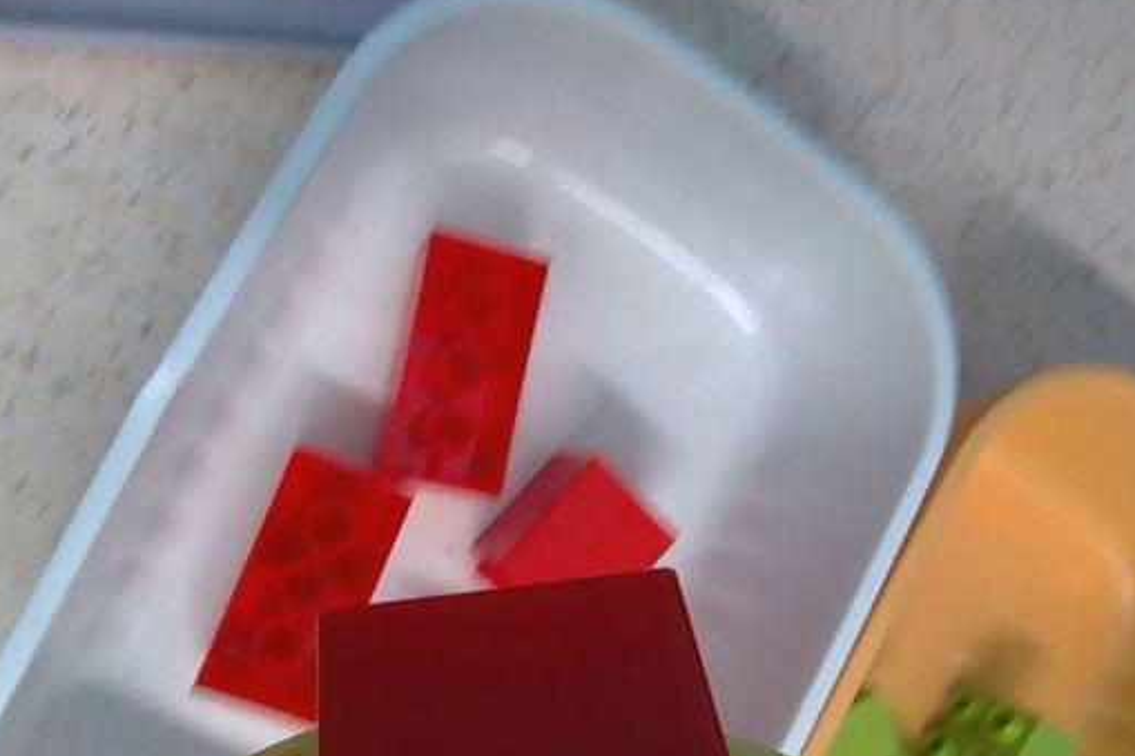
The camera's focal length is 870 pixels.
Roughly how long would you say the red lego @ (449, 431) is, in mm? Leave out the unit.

61

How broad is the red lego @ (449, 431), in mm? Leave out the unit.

30

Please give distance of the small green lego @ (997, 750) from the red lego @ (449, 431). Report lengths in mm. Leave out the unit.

197

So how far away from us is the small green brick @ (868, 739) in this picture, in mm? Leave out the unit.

261

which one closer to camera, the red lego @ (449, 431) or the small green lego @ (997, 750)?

red lego

